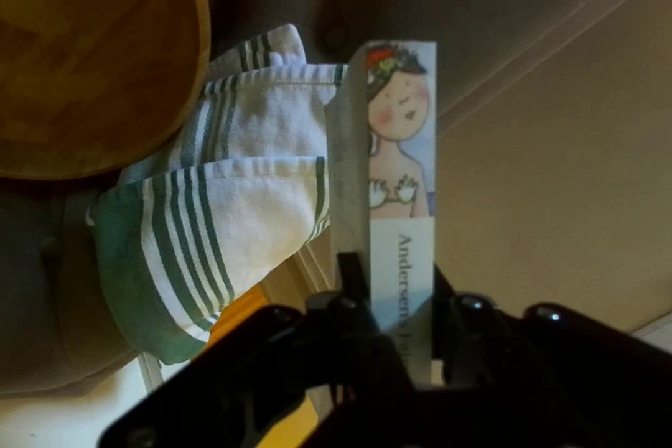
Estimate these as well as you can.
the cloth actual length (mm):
282
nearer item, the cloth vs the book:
book
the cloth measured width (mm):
147
